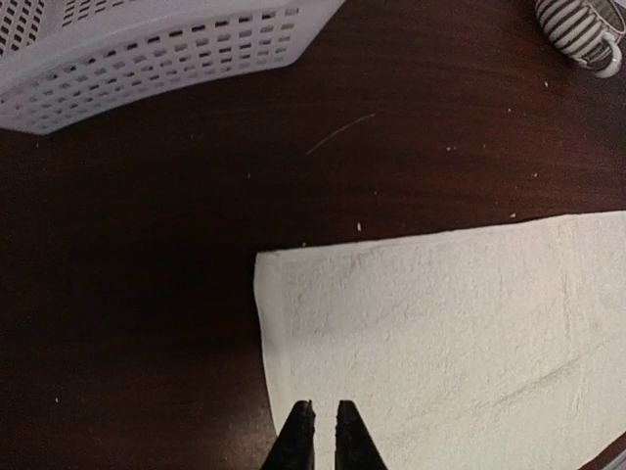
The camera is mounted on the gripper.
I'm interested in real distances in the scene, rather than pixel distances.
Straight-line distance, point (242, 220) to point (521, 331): 21 cm.
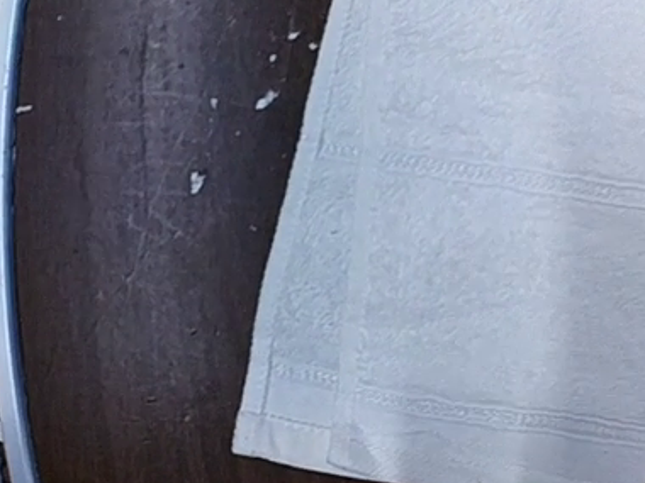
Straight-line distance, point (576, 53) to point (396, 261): 9 cm.
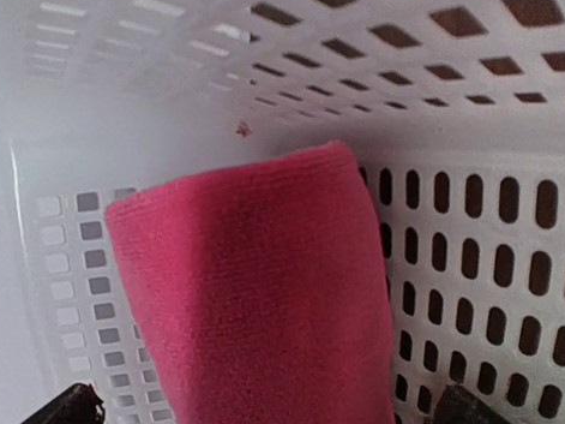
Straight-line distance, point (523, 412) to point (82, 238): 15 cm.
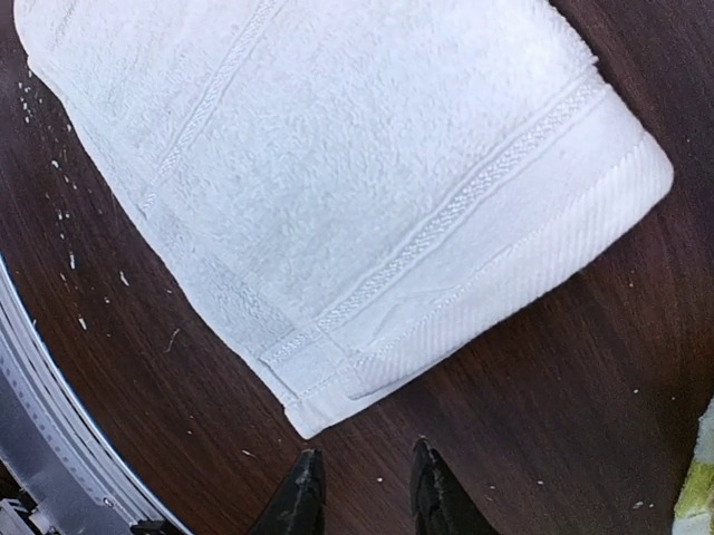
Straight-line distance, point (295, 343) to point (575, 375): 9 cm.
